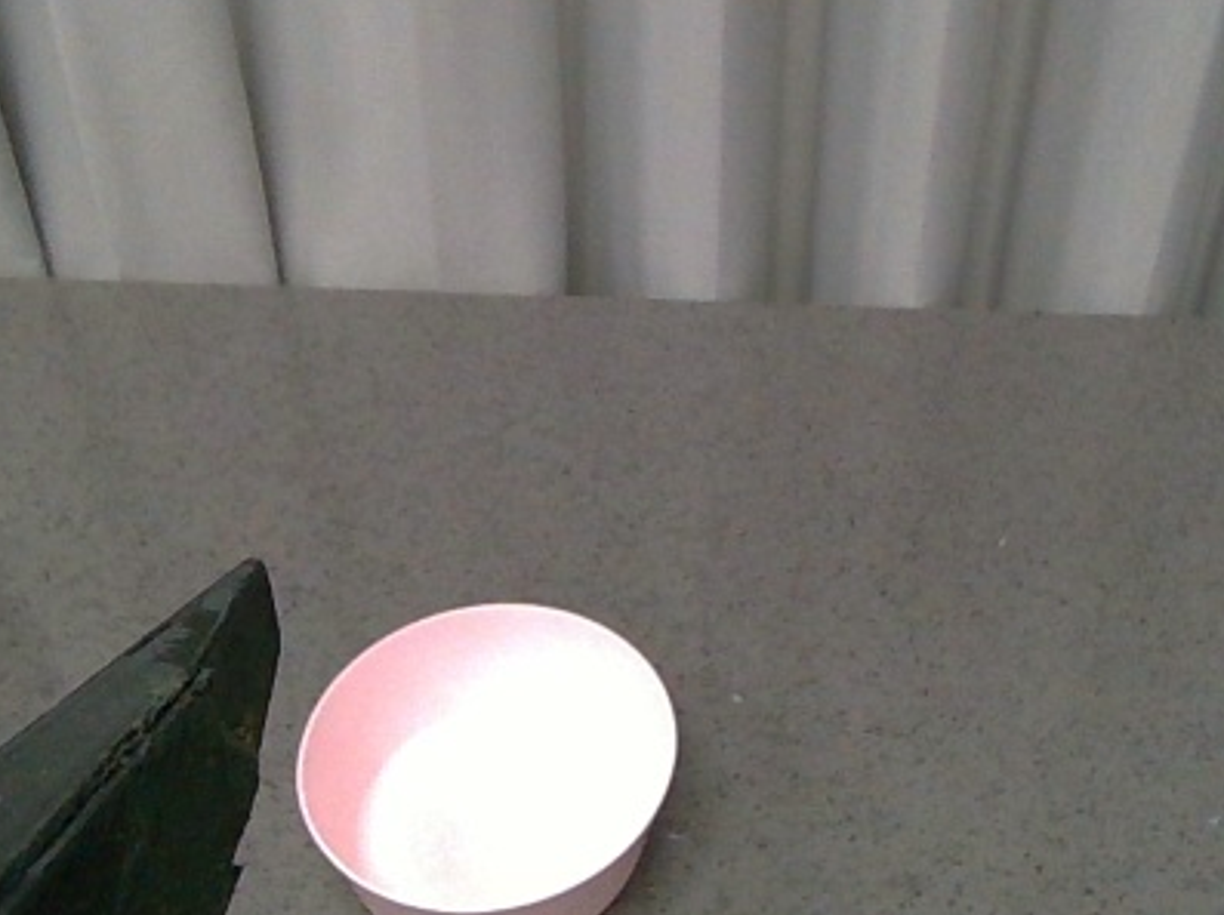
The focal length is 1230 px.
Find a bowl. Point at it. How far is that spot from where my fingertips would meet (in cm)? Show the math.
Where the fingertips would meet: pixel (751, 592), depth ≈ 10.0 cm
Bowl: pixel (485, 762), depth ≈ 44.9 cm
Forward = object depth − fingertip depth = 44.9 − 10.0 = 34.9 cm
Right of the fingertips ≈ -7.0 cm
Down from the fingertips ≈ 14.1 cm
Straight-line distance = √(forward² + right² + down²) = √(34.9² + (-7.0)² + 14.1²) = 38.3 cm
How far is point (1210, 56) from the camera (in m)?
0.661
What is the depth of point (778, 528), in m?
0.559
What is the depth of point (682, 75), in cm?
68.8
